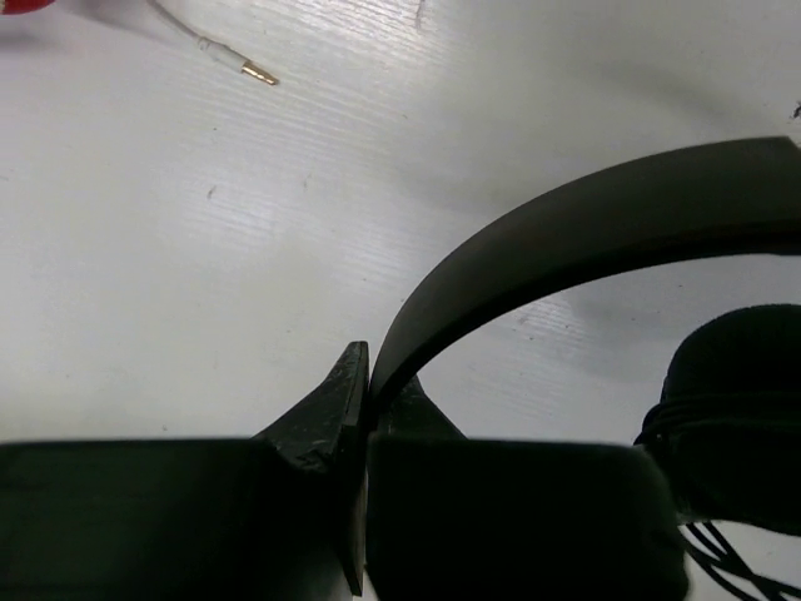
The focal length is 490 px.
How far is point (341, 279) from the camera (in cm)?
26.5
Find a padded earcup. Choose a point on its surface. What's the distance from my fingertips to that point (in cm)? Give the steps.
Where the fingertips would meet: at (380, 360), depth: about 14.9 cm
Padded earcup: at (739, 401), depth: about 14.9 cm
Forward = object depth - fingertip depth = 14.9 - 14.9 = 0.0 cm
Right of the fingertips: about 11.0 cm
Down from the fingertips: about 1.3 cm
Distance = sqrt(forward^2 + right^2 + down^2) = sqrt(0.0^2 + 11.0^2 + 1.3^2) = 11.1 cm
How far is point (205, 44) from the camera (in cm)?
21.3
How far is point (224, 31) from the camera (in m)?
0.210
